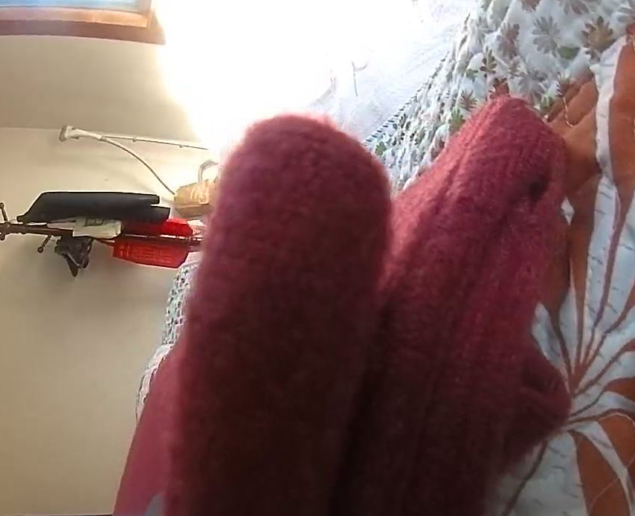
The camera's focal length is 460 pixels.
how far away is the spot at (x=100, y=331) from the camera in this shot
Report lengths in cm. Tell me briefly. Relative to the camera, the spot at (x=100, y=331) sits at a depth of 245.3 centimetres.
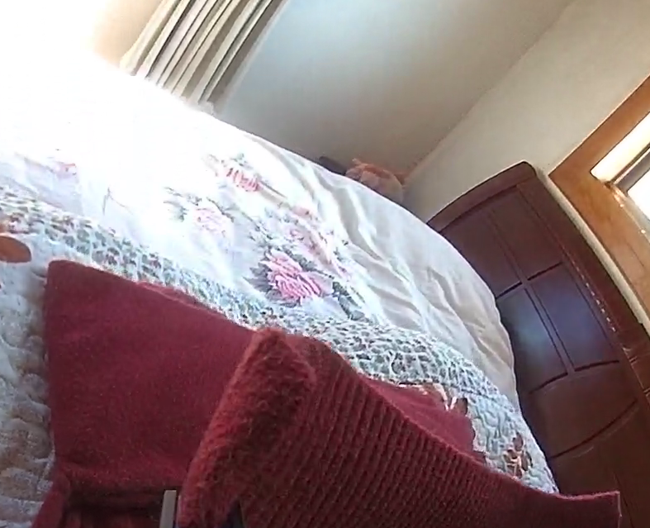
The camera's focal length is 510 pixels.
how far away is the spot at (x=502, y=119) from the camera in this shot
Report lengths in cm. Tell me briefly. Relative to the camera, the spot at (x=502, y=119) sits at a depth of 201.7 centimetres.
